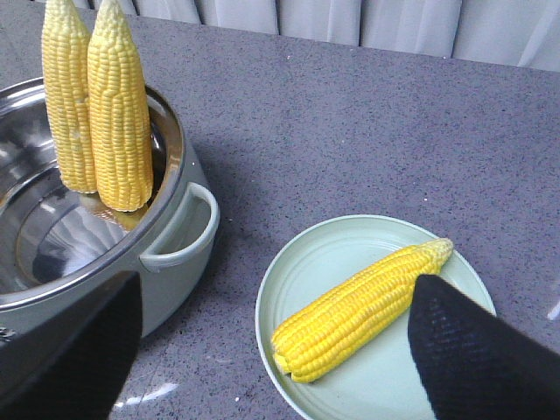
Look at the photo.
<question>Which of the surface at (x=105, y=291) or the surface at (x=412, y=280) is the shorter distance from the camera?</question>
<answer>surface at (x=105, y=291)</answer>
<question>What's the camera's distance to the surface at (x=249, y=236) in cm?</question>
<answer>45.2</answer>
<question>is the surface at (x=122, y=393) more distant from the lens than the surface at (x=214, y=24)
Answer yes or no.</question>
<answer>no</answer>
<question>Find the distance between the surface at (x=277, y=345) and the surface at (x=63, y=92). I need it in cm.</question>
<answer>26.9</answer>
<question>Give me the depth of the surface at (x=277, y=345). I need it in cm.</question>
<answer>33.9</answer>
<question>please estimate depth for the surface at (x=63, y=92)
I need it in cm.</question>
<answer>36.2</answer>
